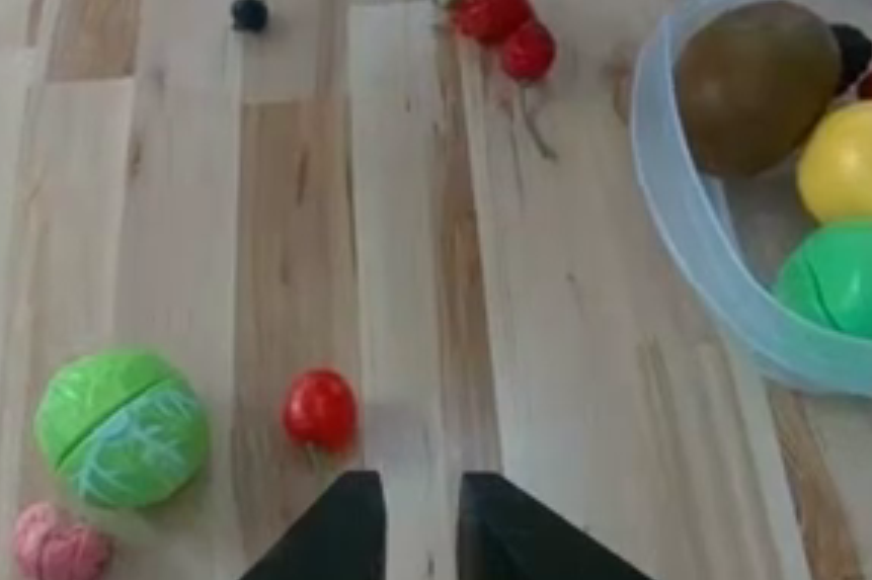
Is the kiwi too wide for gripper fingers that max out at 87 millimetres?
No.

The kiwi is where the strawberry @ x=484, y=4 has to end up. Which way does it move, left or right?
Right.

